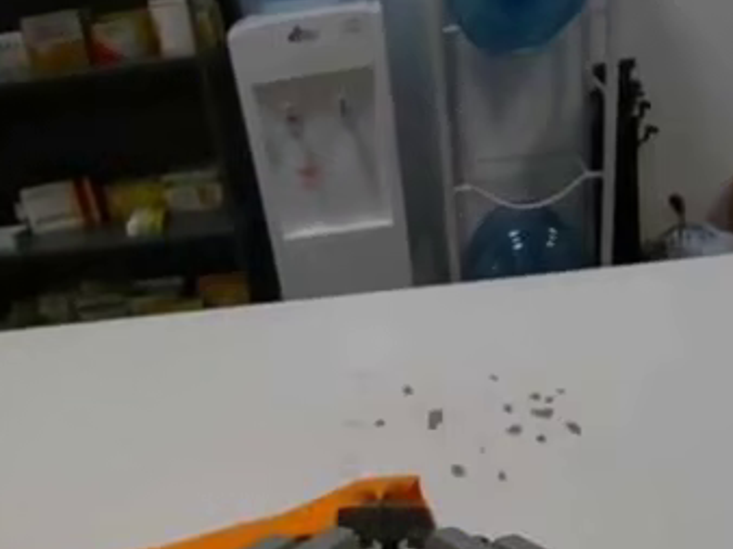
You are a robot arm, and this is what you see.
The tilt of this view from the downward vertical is 65°.
